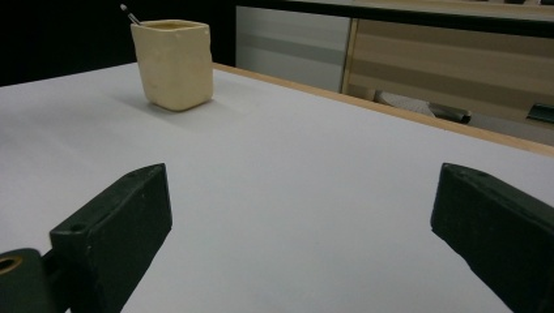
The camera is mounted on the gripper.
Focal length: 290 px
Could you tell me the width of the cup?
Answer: 3.7 inches
